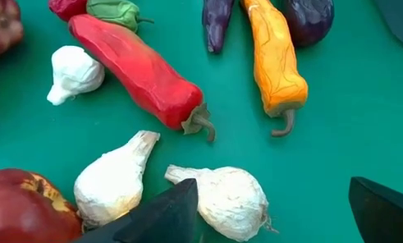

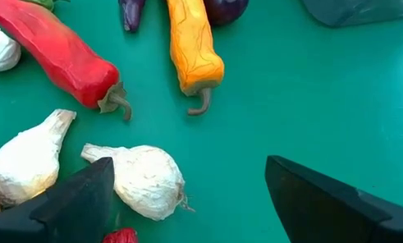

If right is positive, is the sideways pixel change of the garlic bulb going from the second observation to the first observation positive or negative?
positive
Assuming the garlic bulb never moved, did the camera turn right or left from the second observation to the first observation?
left
